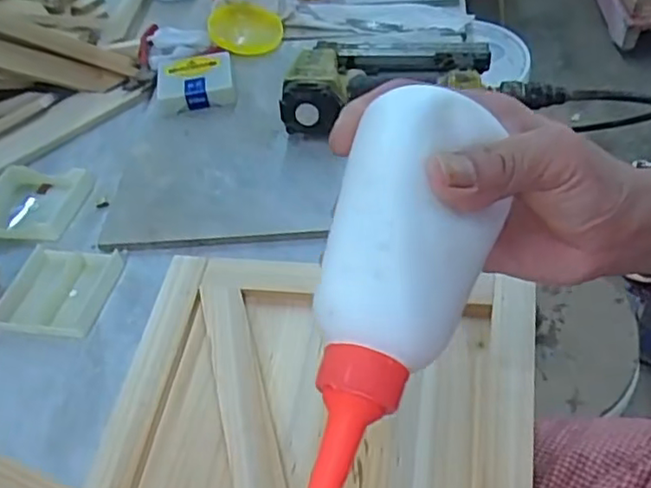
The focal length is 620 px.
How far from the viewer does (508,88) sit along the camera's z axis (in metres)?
0.541

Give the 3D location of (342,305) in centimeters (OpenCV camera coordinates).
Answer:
(0.6, 2.0, 20.1)

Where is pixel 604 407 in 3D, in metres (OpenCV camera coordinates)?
(0.363, 0.213, 0.790)

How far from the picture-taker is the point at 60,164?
0.579 metres

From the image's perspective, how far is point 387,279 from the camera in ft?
0.656

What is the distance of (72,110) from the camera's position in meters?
0.638

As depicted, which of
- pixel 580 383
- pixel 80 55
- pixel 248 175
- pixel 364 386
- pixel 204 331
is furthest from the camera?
pixel 580 383

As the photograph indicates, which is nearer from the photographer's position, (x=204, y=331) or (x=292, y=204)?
(x=204, y=331)

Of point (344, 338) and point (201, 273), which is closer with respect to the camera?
point (344, 338)

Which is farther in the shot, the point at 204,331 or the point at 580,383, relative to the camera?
the point at 580,383

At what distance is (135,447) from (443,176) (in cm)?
26.1

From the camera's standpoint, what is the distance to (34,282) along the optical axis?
0.479 metres

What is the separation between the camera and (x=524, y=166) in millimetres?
216

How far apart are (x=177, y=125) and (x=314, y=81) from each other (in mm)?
156

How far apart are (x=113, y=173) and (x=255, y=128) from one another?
132 millimetres

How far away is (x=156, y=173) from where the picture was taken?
55.8 centimetres

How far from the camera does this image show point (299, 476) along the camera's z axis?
352 mm

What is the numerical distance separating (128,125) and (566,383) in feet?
2.011

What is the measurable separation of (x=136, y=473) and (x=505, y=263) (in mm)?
236

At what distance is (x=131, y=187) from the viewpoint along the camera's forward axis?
0.546 m

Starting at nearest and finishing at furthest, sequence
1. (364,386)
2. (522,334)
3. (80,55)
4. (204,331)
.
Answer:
(364,386) < (522,334) < (204,331) < (80,55)

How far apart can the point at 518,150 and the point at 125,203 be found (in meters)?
0.393

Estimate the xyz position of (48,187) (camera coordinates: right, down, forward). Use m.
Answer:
(-0.246, -0.051, 0.572)
